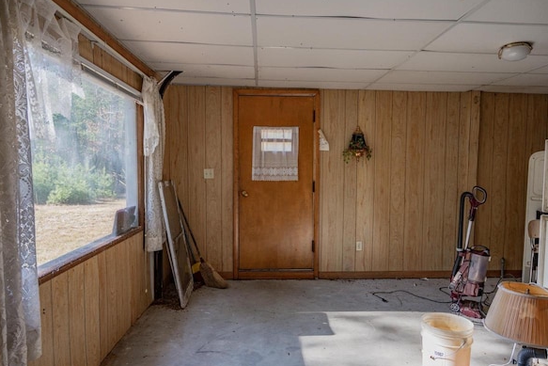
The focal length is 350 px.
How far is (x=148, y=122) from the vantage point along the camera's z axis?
305cm

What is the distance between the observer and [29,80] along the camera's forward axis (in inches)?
58.2

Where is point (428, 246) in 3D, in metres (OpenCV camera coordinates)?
(1.91, 0.79, 4.21)

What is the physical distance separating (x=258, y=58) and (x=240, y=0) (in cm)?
106

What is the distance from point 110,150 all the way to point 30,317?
4.86 feet

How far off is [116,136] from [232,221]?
5.78 feet

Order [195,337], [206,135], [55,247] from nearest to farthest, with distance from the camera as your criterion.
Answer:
[55,247]
[195,337]
[206,135]

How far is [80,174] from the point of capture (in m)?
2.20

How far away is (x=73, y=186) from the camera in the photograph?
213 cm

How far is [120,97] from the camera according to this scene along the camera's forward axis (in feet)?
9.19

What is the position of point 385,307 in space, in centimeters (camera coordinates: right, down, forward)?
(109, 121, 332)

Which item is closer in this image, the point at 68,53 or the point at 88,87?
the point at 68,53

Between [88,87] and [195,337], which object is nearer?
[88,87]

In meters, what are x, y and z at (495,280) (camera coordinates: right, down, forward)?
(2.71, 1.19, 4.12)

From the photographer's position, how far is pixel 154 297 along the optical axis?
346 centimetres

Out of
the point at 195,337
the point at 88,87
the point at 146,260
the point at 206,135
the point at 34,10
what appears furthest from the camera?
the point at 206,135

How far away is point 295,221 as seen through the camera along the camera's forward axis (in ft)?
13.7

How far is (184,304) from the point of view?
328 cm

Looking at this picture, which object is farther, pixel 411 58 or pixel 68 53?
pixel 411 58

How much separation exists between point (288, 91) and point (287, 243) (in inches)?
71.1

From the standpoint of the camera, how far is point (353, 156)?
4132 millimetres

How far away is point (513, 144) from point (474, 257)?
1.91 m

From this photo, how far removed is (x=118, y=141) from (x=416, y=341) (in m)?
2.86
